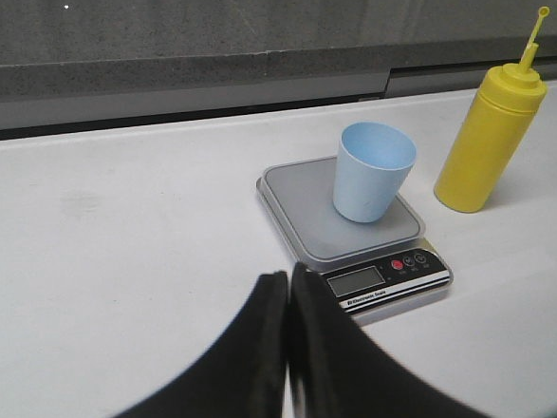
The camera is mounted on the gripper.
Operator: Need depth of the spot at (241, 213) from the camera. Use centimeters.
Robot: 52.3 centimeters
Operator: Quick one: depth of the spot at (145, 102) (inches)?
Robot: 23.8 inches
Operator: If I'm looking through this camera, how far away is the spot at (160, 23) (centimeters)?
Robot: 62.2 centimeters
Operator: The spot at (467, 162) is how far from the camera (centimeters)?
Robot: 52.9 centimeters
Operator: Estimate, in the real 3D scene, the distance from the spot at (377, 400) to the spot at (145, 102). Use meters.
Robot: 0.593 meters
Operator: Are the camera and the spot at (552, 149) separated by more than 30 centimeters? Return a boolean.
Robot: True
